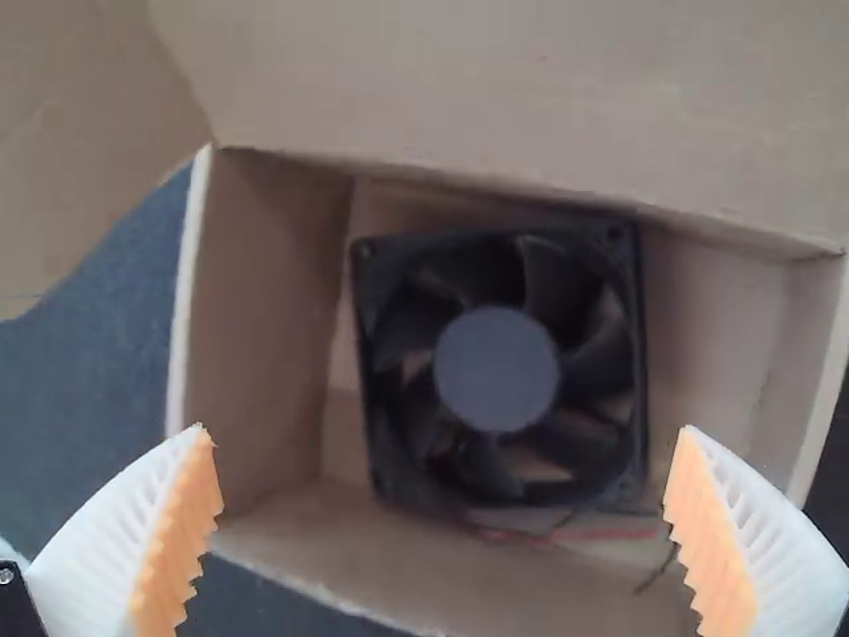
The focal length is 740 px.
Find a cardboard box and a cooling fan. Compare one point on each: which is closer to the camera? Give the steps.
Cardboard box: pixel (373, 116), depth ≈ 16.1 cm
Cooling fan: pixel (502, 344), depth ≈ 23.2 cm
Depths: 16.1 < 23.2
Closer to the camera: cardboard box
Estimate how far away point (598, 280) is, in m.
0.222
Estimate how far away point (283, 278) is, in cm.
24.1
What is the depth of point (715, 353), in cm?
23.4
